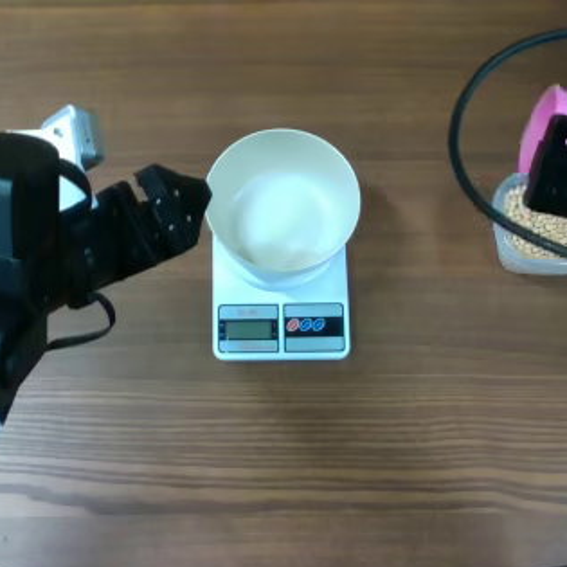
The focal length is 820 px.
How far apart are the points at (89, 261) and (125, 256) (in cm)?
3.7
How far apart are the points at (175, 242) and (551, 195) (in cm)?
26.4
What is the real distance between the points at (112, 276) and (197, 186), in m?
0.102
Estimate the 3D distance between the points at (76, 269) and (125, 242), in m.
0.049
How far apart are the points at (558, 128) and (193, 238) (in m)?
0.263
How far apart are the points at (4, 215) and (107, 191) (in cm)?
12.1
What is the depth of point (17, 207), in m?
0.488
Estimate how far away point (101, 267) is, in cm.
58.9
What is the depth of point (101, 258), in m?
0.587
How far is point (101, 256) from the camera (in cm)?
58.7
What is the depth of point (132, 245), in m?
0.599
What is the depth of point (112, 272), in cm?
60.7
